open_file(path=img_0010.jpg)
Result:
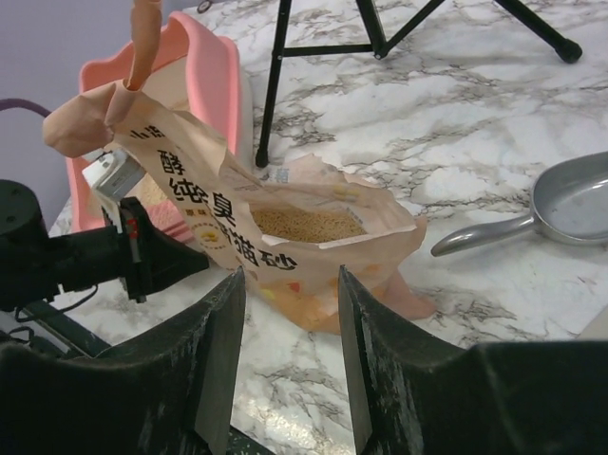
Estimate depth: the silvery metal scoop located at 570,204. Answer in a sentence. Along the camera's viewing axis, the silvery metal scoop located at 570,204 is 0.356 m out.
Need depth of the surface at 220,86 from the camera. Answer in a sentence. In this image, the depth of the surface at 220,86 is roughly 0.499 m.
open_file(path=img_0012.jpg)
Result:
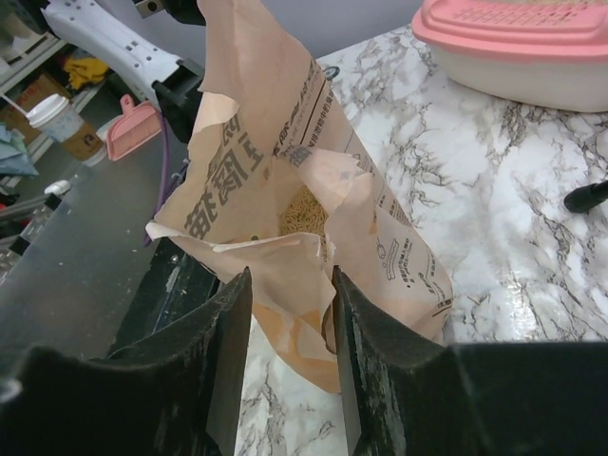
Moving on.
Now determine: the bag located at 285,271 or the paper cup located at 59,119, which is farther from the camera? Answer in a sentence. Between the bag located at 285,271 and the paper cup located at 59,119, the greater distance from the camera belongs to the paper cup.
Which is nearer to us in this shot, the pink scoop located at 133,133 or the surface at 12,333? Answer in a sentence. When the pink scoop located at 133,133 and the surface at 12,333 are compared by distance to the camera, the closer is the surface at 12,333.
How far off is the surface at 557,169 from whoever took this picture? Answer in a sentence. The range from the camera to the surface at 557,169 is 0.328 m.
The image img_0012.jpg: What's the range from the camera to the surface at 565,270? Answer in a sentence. The camera is separated from the surface at 565,270 by 0.273 m.
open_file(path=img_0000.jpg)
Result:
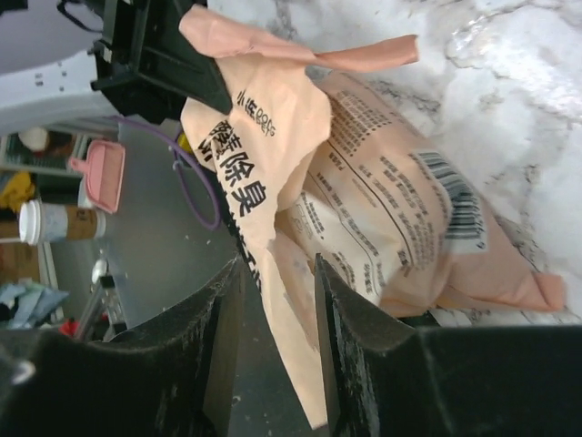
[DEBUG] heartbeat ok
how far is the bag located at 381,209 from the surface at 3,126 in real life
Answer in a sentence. The Euclidean distance from the surface at 3,126 to the bag located at 381,209 measures 0.468 m.
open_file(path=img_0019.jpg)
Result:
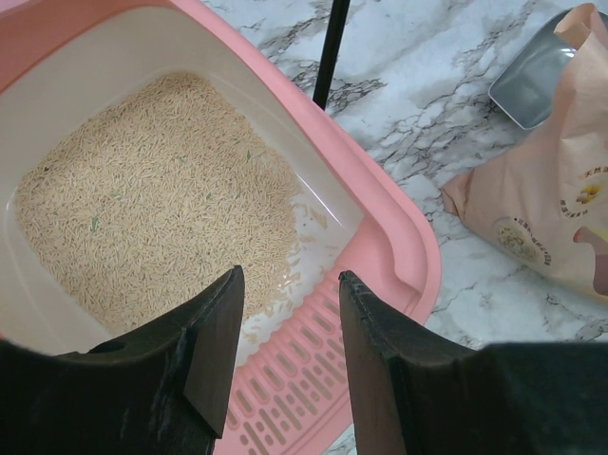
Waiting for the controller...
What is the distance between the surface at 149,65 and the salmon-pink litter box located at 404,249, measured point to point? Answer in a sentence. Going straight from the surface at 149,65 to the salmon-pink litter box located at 404,249 covers 0.294 m.
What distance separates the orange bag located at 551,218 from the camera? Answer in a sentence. As far as I can tell, the orange bag located at 551,218 is 0.253 m from the camera.
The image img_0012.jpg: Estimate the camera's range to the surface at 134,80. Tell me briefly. The surface at 134,80 is at a depth of 0.498 m.
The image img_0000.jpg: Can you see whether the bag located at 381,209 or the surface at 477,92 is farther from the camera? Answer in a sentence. Between the bag located at 381,209 and the surface at 477,92, the one lying at greater depth is the surface at 477,92.
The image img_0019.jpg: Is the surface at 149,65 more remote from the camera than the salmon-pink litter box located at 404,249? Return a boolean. true
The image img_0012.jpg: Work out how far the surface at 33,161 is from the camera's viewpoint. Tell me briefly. The camera depth at the surface at 33,161 is 1.848 m.
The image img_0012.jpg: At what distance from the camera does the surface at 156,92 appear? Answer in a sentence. Seen from the camera, the surface at 156,92 lies at a depth of 0.473 m.
